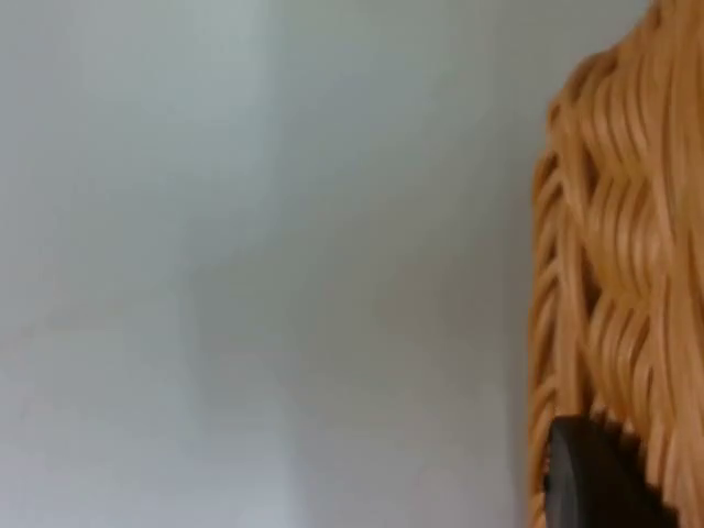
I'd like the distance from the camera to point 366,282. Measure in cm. 17
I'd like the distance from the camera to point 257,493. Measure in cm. 16
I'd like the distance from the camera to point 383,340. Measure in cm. 17
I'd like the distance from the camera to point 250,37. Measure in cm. 16
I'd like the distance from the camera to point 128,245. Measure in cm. 15
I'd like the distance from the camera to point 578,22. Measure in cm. 19
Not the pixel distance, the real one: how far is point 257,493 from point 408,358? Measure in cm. 5
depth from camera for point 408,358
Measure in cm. 17
